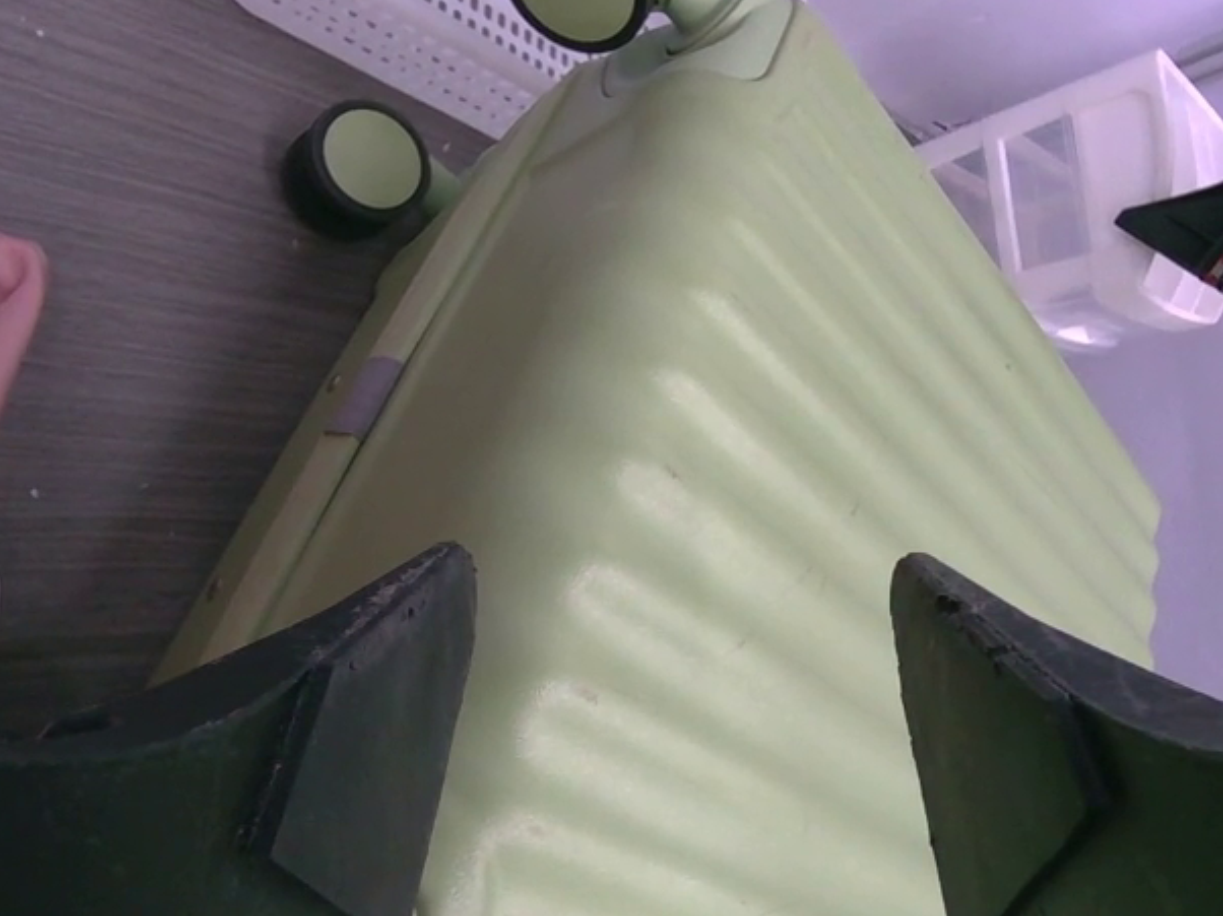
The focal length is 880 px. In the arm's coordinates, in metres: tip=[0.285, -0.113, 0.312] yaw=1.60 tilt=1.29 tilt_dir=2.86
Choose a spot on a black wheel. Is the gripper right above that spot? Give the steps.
Black wheel: at (584, 1)
Spot straight below the gripper: (148, 645)
Offset right in the picture ≈ 0.044 m
Offset up in the picture ≈ 0.208 m
Picture right, in the arm's axes = (cos(yaw), sin(yaw)) = (cos(1.60), sin(1.60)) = (-0.029, 1.000)
Picture up, in the arm's axes = (-sin(yaw), cos(yaw)) = (-1.000, -0.029)
Move = offset right · picture right + offset up · picture up = 0.044 · (-0.029, 1.000) + 0.208 · (-1.000, -0.029) = (-0.209, 0.038) m
New position = tip + move = (0.285, -0.113) + (-0.209, 0.038) = (0.076, -0.075) m
Length of the move = √((-0.209)² + 0.038²) = 0.212 m
Lined up (within 0.02 m)? 0.212 ≥ 0.02, so no
